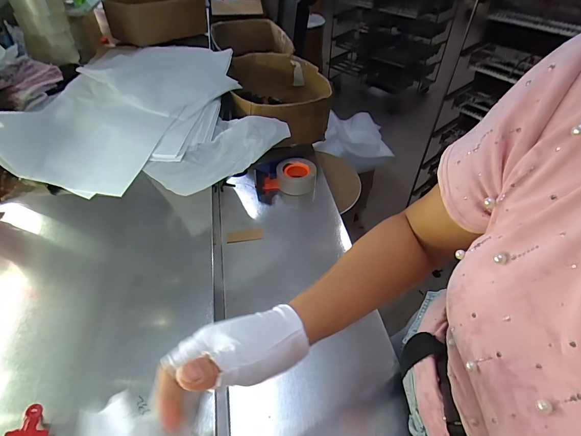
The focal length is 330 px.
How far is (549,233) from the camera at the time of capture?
7.80 inches

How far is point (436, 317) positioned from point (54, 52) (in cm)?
129.6

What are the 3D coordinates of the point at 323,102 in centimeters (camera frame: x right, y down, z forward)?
(10.1, -35.3, 101.5)

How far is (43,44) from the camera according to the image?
1019 mm

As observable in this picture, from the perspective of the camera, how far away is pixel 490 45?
144.9 cm

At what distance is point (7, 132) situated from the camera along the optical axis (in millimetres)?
690

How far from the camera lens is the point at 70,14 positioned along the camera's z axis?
124.8 centimetres

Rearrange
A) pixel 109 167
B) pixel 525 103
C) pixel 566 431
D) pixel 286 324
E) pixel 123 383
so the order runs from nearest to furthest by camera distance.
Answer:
1. pixel 566 431
2. pixel 525 103
3. pixel 286 324
4. pixel 109 167
5. pixel 123 383

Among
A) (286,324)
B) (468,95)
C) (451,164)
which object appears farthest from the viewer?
(468,95)

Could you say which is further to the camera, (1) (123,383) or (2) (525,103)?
(1) (123,383)

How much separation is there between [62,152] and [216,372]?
761 mm

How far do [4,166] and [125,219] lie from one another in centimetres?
39.9

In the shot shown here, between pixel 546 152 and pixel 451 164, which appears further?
pixel 451 164

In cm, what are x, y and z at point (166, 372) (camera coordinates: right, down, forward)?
(-9.5, 11.8, 25.3)

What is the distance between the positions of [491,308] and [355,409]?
27.64 inches

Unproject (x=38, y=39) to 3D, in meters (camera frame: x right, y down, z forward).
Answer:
(-0.766, -0.542, 1.006)

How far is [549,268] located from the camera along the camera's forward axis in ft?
0.639

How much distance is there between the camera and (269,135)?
0.725m

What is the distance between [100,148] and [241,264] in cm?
44.8

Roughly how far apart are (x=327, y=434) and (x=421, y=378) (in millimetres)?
490

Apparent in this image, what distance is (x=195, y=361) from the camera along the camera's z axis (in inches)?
8.85

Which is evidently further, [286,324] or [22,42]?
[22,42]

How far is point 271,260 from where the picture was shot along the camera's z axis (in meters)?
0.773
